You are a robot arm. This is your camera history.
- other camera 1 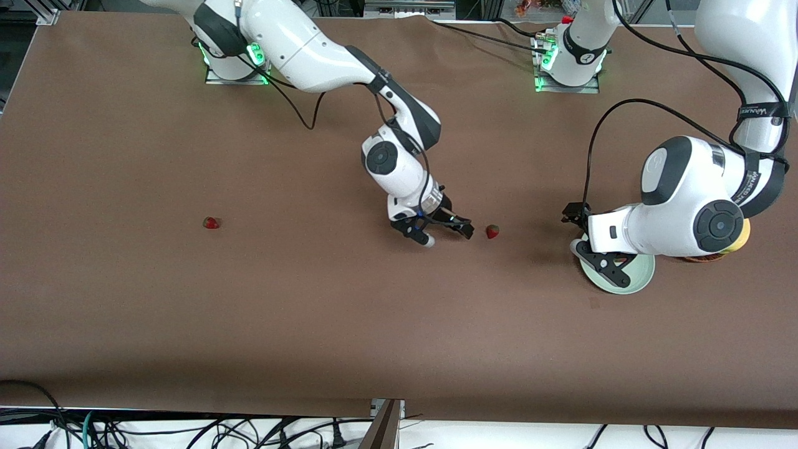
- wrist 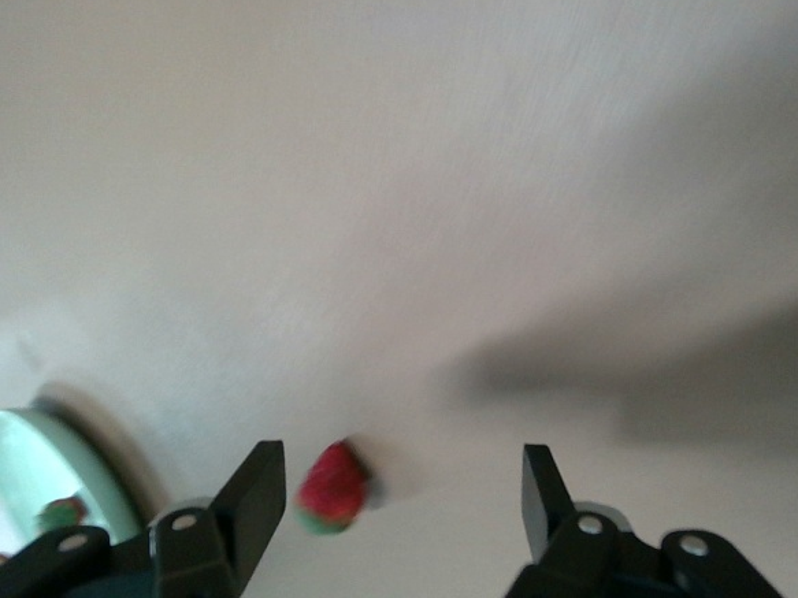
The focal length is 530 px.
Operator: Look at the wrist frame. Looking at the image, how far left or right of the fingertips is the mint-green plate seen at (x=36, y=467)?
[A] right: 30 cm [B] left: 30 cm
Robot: [B] left: 30 cm
